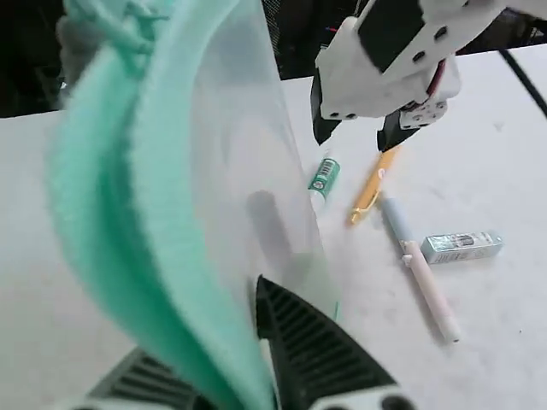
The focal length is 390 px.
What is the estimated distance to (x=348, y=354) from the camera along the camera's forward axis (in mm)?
135

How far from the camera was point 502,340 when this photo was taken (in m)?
0.26

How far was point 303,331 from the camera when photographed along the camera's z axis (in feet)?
0.49

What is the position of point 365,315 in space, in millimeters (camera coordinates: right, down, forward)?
(62, 75, 266)

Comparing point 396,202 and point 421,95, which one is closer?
point 421,95

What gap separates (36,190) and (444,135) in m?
0.41

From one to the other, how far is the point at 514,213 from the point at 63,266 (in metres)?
0.37

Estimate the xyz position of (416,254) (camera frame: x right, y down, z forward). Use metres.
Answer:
(0.108, 0.036, 0.295)

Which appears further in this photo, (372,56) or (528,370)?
(528,370)

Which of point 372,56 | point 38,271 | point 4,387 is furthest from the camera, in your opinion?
point 38,271

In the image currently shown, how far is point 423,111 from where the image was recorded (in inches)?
8.71

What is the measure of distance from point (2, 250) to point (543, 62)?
0.70 meters

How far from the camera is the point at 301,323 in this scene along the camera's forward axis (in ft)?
0.51

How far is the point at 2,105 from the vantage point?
108.9 cm

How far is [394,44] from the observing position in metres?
0.17

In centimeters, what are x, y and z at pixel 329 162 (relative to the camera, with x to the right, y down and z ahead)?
(5.1, -4.0, 35.5)

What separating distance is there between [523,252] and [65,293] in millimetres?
349

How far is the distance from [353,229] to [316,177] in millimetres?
58

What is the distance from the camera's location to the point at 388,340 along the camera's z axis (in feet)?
0.83

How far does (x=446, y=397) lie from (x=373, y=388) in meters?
0.14

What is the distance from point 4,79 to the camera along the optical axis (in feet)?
3.73

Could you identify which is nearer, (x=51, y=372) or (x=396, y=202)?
(x=51, y=372)

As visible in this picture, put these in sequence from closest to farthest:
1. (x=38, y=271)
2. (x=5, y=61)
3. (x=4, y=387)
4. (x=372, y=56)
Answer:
(x=372, y=56) < (x=4, y=387) < (x=38, y=271) < (x=5, y=61)
